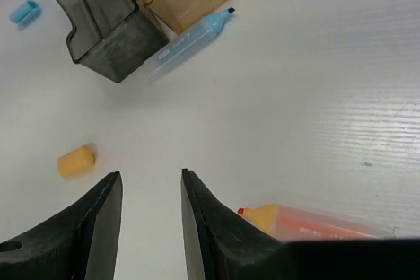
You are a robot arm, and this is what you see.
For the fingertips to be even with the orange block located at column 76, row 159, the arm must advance 12.9 cm.
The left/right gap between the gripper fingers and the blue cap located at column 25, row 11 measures 17.9 cm to the left.
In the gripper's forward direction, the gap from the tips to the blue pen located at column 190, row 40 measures 19.8 cm.
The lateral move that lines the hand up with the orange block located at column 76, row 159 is 8.2 cm to the left.
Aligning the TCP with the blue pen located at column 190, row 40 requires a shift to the right.
